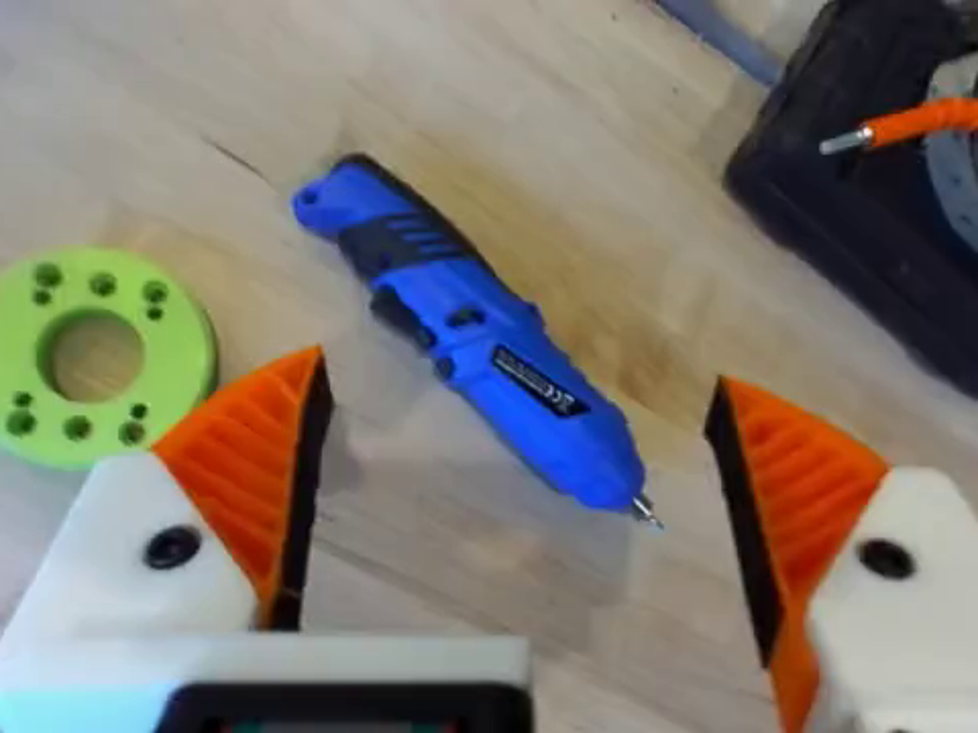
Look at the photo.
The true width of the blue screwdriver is 5.2 cm.
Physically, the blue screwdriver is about 22.0 cm in length.
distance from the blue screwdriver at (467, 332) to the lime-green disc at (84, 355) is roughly 15.8 cm
